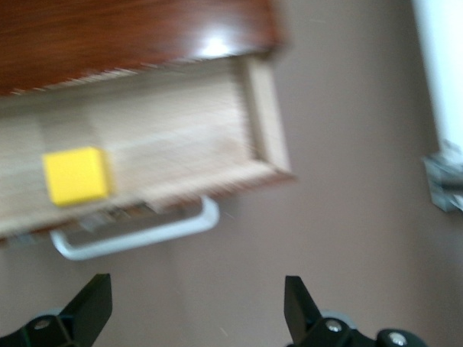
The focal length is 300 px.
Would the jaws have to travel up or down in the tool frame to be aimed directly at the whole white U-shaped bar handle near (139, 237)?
down
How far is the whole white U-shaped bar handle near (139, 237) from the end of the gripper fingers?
16.7 centimetres
